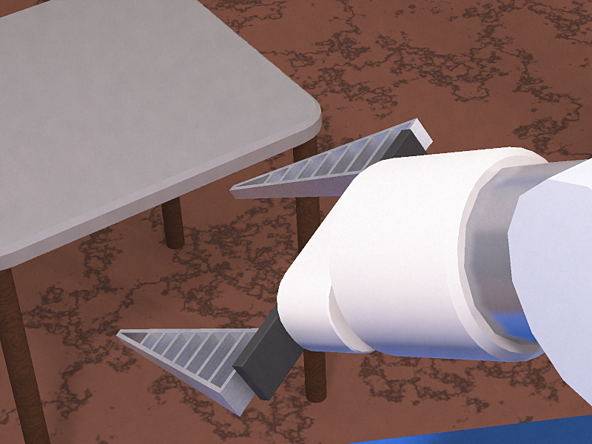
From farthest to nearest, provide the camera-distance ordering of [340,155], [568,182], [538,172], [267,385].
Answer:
[340,155] > [267,385] > [538,172] > [568,182]

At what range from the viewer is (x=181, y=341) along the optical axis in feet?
1.897

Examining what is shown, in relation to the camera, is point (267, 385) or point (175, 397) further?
point (175, 397)

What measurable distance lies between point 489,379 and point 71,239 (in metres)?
0.676

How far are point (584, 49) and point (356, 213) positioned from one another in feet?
6.817

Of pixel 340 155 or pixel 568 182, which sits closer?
pixel 568 182

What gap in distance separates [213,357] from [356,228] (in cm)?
8.7

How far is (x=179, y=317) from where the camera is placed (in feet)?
6.634

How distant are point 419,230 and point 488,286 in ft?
0.101

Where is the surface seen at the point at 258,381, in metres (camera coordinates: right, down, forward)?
(-0.014, 0.059, 0.526)

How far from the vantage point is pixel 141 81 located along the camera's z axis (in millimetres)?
1662

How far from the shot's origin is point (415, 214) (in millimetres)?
480

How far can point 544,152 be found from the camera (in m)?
2.279

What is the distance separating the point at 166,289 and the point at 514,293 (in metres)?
1.633

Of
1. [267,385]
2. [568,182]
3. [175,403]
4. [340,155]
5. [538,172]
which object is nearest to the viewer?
[568,182]

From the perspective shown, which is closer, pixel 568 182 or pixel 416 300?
pixel 568 182

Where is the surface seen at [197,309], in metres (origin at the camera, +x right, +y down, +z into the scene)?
(-0.139, 0.125, 2.032)

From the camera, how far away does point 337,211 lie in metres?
0.511

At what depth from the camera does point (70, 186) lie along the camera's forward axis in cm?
151.6

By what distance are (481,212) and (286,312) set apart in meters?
0.096

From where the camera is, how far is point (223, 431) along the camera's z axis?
6.082 ft

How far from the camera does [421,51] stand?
251.7 cm

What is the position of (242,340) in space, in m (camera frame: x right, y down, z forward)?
(-0.020, 0.045, 0.543)
